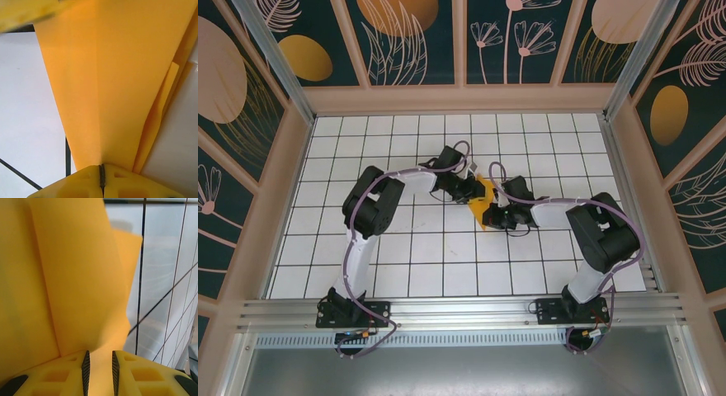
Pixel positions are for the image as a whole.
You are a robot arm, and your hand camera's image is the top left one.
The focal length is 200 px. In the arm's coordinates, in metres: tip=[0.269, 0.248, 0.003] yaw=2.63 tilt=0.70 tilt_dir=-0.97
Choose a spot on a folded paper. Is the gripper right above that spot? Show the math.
Folded paper: pixel (130, 69)
Where the gripper would land: (106, 175)
Offset right in the picture ≈ 0.015 m
Offset up in the picture ≈ 0.049 m
Picture right, in the arm's axes = (cos(yaw), sin(yaw)) = (cos(2.63), sin(2.63)) = (-0.872, 0.490)
Picture up, in the arm's axes = (-sin(yaw), cos(yaw)) = (-0.490, -0.872)
Move = offset right × picture right + offset up × picture up = 0.015 × (-0.872, 0.490) + 0.049 × (-0.490, -0.872) = (-0.037, -0.035) m
New position = tip + move = (0.269, 0.248) + (-0.037, -0.035) = (0.232, 0.213) m
Length of the move = √((-0.037)² + (-0.035)²) = 0.051 m
Lined up (within 0.02 m)? 0.051 ≥ 0.02, so no
